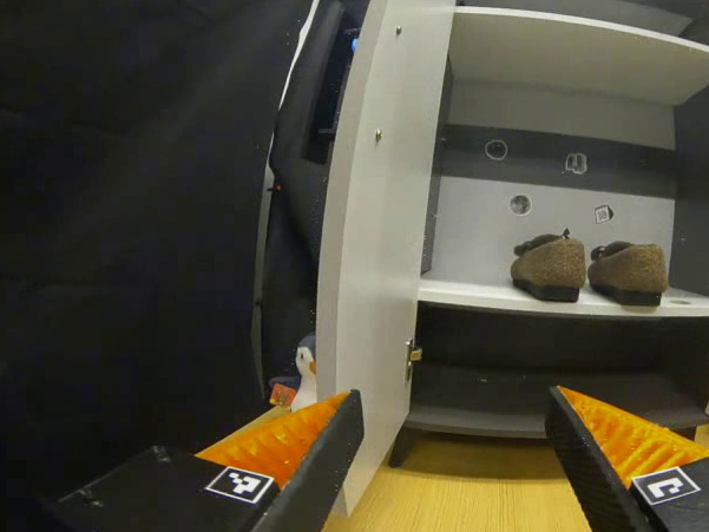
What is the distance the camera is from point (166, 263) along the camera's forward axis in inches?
31.08

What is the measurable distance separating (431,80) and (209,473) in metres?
0.39

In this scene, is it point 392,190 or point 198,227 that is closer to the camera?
point 392,190

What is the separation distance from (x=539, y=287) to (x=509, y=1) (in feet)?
1.93

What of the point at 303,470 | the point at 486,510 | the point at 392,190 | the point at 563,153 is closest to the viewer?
the point at 303,470

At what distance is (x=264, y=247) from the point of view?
1073 millimetres

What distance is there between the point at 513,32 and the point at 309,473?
594mm

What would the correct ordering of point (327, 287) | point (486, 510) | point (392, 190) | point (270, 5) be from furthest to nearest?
point (270, 5) → point (486, 510) → point (392, 190) → point (327, 287)

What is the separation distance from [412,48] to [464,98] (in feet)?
1.47

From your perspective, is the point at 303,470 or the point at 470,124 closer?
the point at 303,470

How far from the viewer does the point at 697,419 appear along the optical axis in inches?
12.93

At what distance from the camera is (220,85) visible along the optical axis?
0.79m

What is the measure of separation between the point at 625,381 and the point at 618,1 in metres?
0.79

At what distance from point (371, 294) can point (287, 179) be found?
81.0 centimetres

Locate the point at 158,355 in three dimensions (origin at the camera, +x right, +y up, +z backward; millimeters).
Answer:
(-479, -243, -793)

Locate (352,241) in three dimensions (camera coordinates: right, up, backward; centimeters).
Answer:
(-0.2, 1.6, -22.0)

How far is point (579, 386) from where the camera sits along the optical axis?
54.9 cm

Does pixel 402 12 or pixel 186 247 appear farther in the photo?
pixel 186 247

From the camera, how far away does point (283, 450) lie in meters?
0.11

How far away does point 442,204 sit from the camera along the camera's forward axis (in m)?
0.69

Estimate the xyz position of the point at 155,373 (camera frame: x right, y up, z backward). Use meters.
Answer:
(-0.494, -0.292, -0.784)

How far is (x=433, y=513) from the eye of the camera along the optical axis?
409 mm

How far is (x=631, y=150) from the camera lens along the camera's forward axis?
538mm
